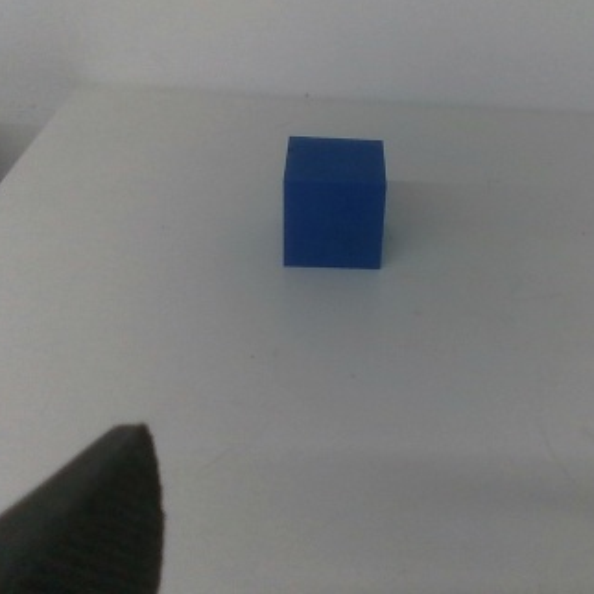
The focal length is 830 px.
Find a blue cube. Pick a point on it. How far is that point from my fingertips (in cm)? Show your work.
Where the fingertips would meet: at (420, 480), depth ≈ 11.9 cm
Blue cube: at (334, 203), depth ≈ 41.4 cm
Ahead = object depth − fingertip depth = 41.4 − 11.9 = 29.5 cm
Right of the fingertips ≈ -3.2 cm
Down from the fingertips ≈ -6.0 cm
Straight-line distance = √(ahead² + right² + down²) = √(29.5² + (-3.2)² + (-6.0)²) = 30.3 cm
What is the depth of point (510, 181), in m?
0.539
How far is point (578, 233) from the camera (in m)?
0.485
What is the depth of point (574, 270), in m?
0.452
